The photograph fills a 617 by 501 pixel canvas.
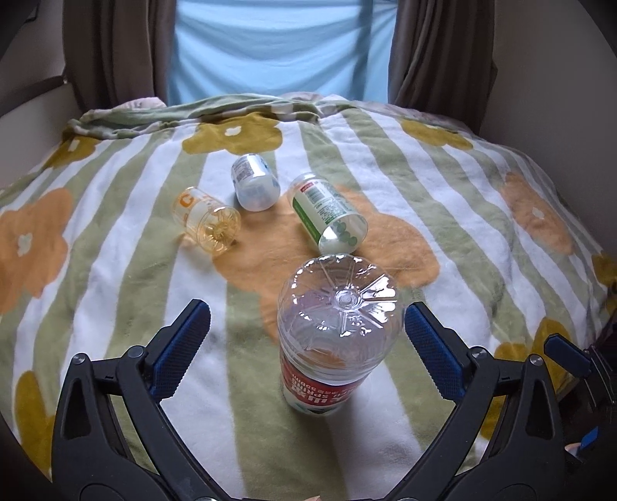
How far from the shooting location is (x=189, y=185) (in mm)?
368

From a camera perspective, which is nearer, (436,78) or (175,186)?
(175,186)

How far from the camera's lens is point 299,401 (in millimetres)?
131

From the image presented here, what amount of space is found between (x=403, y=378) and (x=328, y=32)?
1.25m

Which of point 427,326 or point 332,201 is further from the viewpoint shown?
point 332,201

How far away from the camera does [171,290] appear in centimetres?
22.0

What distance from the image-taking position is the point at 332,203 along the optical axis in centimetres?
25.7

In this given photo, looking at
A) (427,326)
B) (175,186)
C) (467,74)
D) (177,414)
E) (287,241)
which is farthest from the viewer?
(467,74)

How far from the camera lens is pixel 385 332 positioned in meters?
0.09

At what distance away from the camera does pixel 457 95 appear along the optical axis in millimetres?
902

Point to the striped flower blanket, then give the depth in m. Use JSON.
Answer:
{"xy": [116, 270], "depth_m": 0.226}

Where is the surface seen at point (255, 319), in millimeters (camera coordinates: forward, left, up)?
(207, 50, -77)

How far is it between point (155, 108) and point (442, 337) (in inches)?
33.90

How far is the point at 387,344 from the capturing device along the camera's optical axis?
9.2 centimetres

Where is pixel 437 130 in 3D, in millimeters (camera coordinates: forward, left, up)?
(579, -378, 311)

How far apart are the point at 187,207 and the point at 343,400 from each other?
0.827ft

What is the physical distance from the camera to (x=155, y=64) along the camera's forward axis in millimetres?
631

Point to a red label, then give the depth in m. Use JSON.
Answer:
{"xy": [321, 388], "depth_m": 0.102}

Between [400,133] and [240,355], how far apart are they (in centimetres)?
58.6
